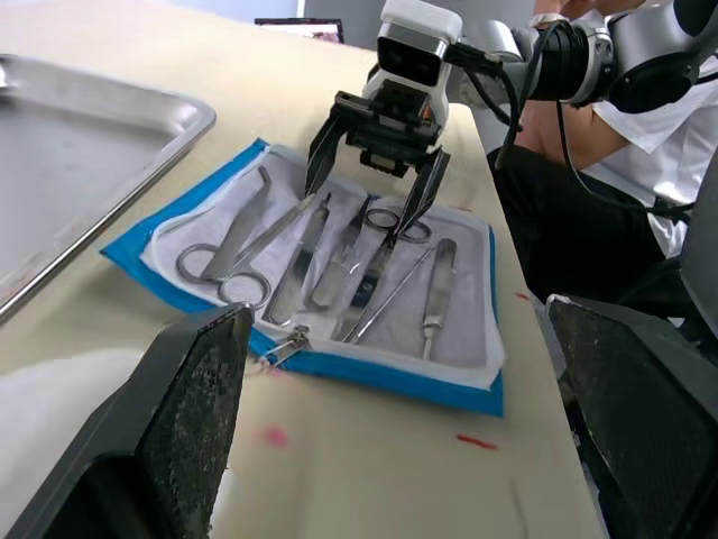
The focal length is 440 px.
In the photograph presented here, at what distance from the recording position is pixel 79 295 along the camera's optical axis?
0.20 meters

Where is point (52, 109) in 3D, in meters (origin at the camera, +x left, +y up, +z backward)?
(0.246, 0.127, -0.347)

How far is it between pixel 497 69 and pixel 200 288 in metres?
0.22

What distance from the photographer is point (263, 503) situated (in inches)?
5.71

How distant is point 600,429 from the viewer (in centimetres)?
8.0

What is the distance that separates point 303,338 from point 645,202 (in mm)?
946

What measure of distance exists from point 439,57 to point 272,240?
0.14 meters

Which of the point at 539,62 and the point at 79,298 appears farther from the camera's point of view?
the point at 539,62

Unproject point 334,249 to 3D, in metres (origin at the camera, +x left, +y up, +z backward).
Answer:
(0.015, 0.011, -0.257)

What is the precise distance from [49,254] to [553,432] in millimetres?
240

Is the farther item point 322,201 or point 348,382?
point 322,201

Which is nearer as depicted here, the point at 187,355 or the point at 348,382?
the point at 187,355

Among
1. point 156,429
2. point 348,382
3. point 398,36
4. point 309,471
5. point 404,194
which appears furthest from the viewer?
point 404,194

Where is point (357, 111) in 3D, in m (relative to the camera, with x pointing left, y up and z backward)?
(0.002, 0.107, -0.299)

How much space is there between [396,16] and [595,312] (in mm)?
223

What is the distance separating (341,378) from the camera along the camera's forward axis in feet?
0.61

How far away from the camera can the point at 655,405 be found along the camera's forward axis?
0.07 metres

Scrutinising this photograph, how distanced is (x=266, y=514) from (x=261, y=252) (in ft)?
0.42

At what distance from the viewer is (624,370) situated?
0.242 ft

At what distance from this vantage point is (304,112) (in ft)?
1.40

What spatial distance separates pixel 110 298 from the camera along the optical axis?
7.82 inches

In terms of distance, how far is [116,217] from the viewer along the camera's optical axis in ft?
0.79

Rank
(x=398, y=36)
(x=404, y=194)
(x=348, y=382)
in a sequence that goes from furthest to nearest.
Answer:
(x=404, y=194)
(x=398, y=36)
(x=348, y=382)
